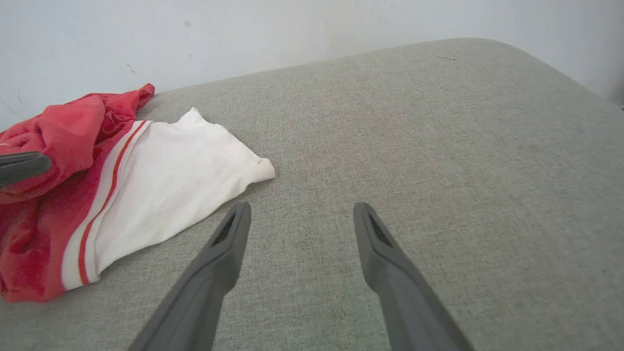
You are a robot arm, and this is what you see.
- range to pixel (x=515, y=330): 11.9 cm
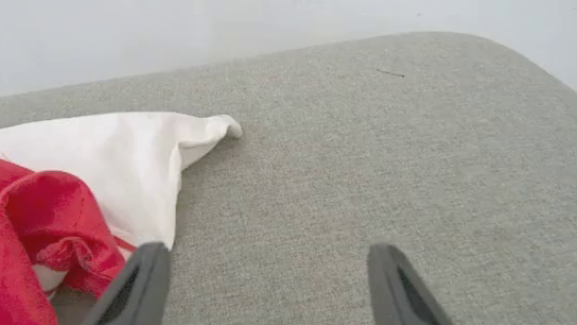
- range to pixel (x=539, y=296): 20.8 cm
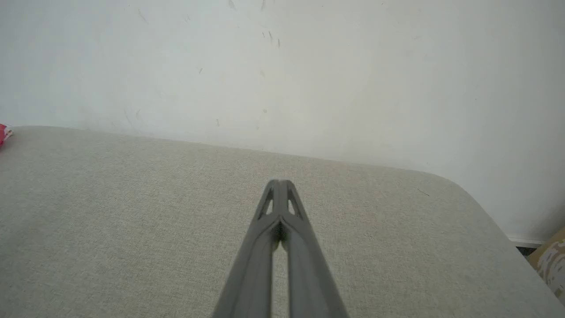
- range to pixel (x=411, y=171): 44.6 cm
